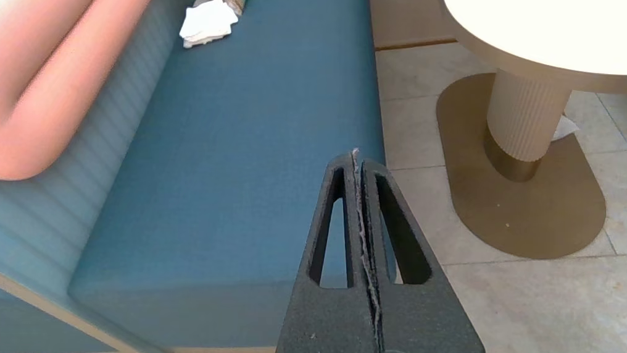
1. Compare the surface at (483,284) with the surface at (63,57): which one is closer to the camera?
The surface at (63,57).
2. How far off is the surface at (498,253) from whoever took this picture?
1.141 meters.
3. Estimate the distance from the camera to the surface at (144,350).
0.880 meters.
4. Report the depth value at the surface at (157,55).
1.011 meters.
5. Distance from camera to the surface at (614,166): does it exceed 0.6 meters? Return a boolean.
True
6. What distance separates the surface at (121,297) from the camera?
0.654 meters.
